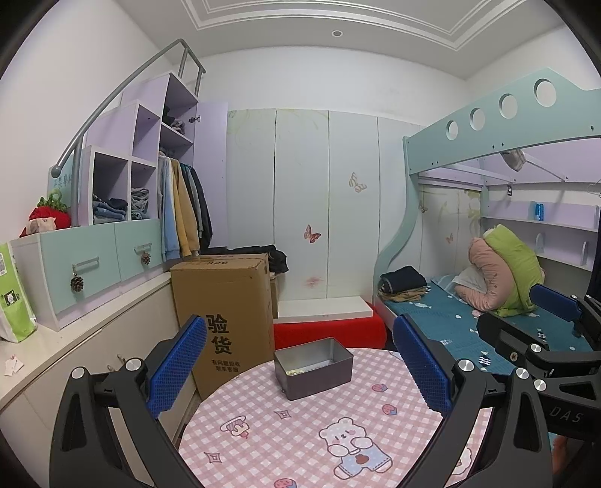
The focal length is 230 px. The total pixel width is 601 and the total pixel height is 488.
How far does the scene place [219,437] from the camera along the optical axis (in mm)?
276

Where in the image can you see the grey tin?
(313, 366)

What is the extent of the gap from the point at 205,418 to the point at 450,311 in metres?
1.484

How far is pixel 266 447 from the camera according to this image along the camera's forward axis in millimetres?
267

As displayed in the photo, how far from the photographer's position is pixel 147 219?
935 millimetres

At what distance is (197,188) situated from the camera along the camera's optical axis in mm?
1392

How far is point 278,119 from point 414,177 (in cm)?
115.6

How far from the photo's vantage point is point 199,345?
0.102 m

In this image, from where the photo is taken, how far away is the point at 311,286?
5.820ft

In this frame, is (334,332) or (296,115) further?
(296,115)

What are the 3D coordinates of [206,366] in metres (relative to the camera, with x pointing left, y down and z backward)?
(0.508, 0.608, -1.049)

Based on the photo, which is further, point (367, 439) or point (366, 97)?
point (366, 97)

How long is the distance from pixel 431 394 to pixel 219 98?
6.699ft

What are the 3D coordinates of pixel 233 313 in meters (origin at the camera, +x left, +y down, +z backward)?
(0.310, 0.279, -1.001)

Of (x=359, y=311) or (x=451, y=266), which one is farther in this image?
(x=451, y=266)

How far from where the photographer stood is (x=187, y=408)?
0.947 meters

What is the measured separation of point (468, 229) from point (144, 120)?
8.570 feet

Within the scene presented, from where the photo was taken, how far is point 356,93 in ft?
5.093
